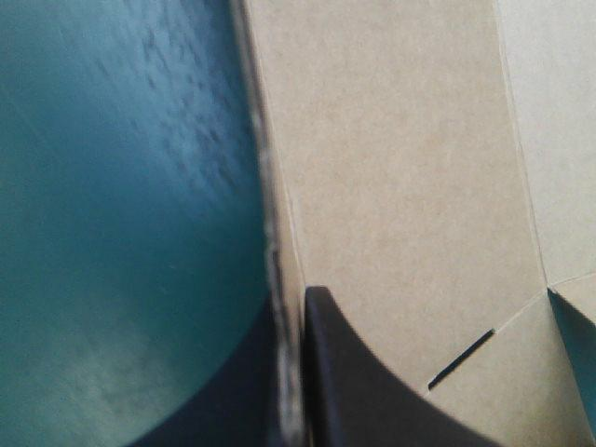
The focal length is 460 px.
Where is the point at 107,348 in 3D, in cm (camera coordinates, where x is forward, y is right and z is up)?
(24.4, -9.8, -7.8)

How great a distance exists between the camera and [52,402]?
244 millimetres

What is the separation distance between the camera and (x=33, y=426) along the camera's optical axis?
0.243 metres

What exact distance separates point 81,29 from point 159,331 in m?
0.161

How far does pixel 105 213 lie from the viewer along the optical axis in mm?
244

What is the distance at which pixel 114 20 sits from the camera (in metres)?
0.236

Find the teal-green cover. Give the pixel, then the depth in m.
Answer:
[113,185], 0.243 m

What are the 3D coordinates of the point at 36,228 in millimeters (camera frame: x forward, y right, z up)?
(237, -131, -14)

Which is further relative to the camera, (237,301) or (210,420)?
(237,301)

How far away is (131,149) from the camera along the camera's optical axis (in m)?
0.241

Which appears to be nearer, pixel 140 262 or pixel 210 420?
pixel 210 420

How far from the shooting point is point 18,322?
242 mm

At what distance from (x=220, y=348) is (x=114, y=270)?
0.232ft

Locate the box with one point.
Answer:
[391, 185]

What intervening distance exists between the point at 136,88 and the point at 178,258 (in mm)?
92

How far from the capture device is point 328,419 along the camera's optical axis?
0.214 feet

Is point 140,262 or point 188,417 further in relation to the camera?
point 140,262

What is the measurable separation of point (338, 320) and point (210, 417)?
0.125ft

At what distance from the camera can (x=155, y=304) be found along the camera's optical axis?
247 mm
